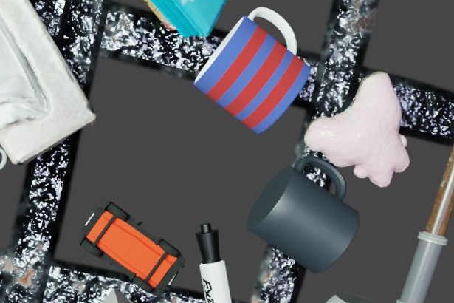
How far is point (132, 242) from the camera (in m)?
0.62
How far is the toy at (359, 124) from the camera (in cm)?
64.3
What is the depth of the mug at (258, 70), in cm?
62.4
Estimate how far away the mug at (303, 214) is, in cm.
64.5
